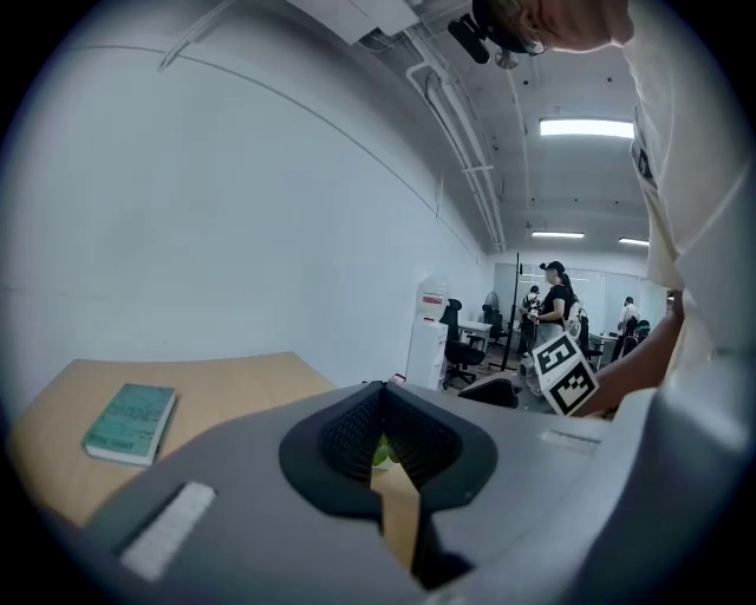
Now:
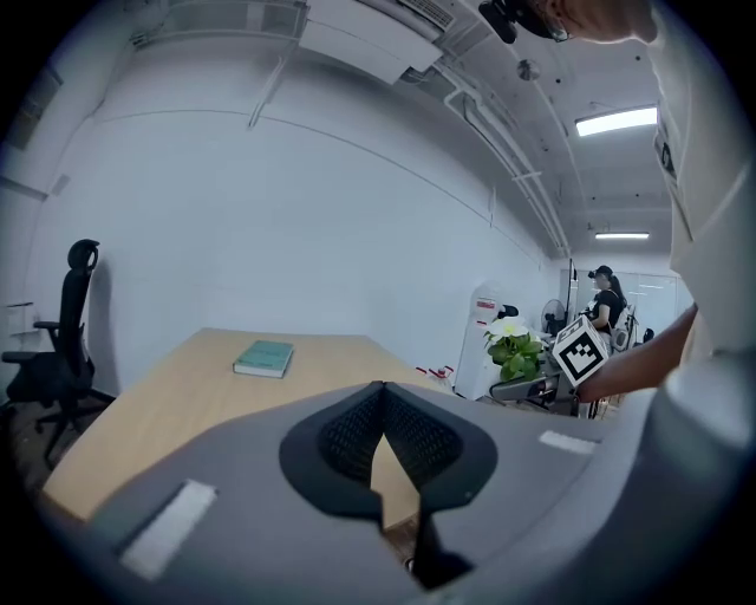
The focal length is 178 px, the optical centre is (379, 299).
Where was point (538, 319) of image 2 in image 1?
[476, 311]
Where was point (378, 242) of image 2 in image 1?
[306, 224]
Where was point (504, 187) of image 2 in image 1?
[451, 180]
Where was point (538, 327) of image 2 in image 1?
[475, 318]
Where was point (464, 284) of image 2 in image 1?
[410, 278]
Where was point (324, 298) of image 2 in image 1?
[227, 304]
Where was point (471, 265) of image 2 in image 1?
[417, 257]
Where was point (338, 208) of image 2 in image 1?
[252, 174]
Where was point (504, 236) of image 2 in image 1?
[448, 229]
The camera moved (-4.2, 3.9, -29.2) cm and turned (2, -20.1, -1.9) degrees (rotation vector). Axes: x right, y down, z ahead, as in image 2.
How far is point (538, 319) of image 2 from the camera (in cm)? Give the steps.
Match in image 1: (476, 311)
Lens distortion: too large to triangulate
Depth ≈ 334.7 cm
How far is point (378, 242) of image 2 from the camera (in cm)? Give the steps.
Match in image 1: (306, 224)
Lens distortion: small
Without the rotation = (306, 224) rotated by (-2, 20.1, 1.9) degrees = (375, 235)
Parallax in y = 235 - 242 = -7 px, too small to triangulate
Depth ≈ 122.5 cm
